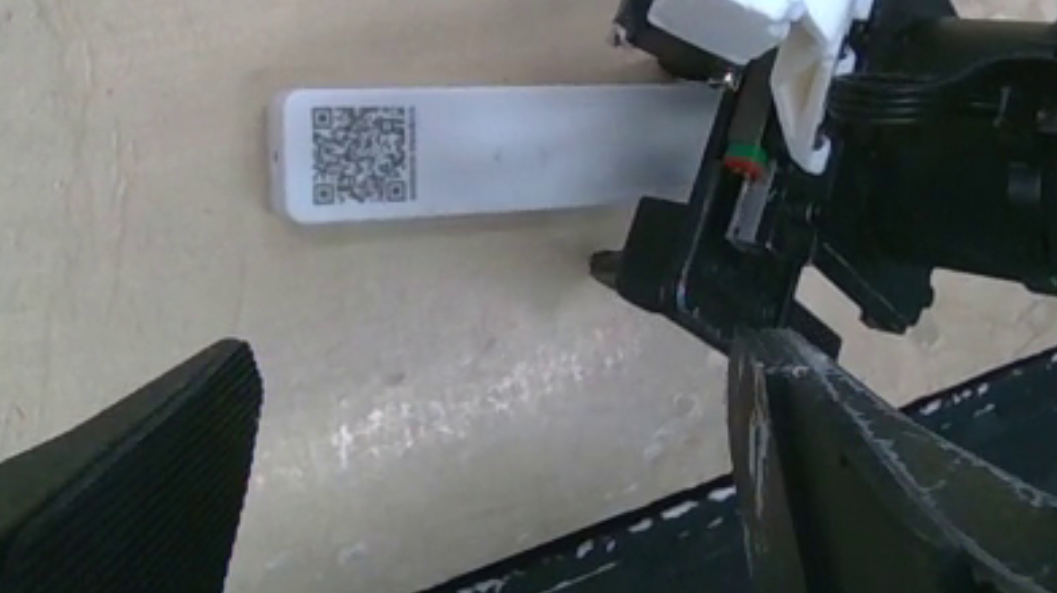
1. Teleop here, how wide is the QR label so I can set the jaws? A rough figure will do.
26 mm
